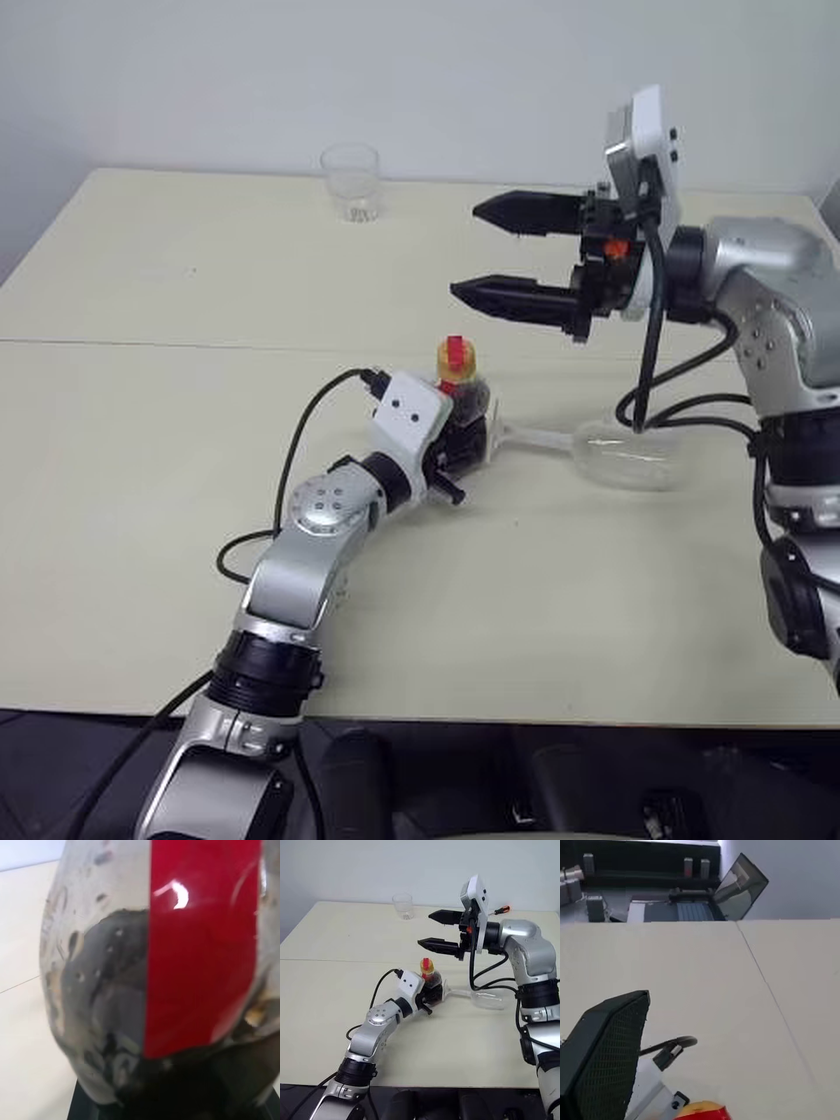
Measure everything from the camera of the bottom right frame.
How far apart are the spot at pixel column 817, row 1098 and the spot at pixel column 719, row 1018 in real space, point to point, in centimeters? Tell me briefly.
roughly 17.2 cm

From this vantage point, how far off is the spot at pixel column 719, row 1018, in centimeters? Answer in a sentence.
I'd say 46.5 cm.

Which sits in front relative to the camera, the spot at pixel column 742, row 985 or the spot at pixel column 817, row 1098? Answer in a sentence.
That's the spot at pixel column 817, row 1098.

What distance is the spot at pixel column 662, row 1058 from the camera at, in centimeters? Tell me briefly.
28.7 cm, roughly.

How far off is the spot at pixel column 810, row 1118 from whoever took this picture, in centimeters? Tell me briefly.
Looks like 33.4 cm.

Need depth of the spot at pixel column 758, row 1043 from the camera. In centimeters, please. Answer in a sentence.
Its depth is about 42.3 cm.

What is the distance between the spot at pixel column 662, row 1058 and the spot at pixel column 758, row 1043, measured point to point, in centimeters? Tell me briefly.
Estimated: 17.8 cm.

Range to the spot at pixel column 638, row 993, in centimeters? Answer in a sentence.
Its depth is about 10.2 cm.

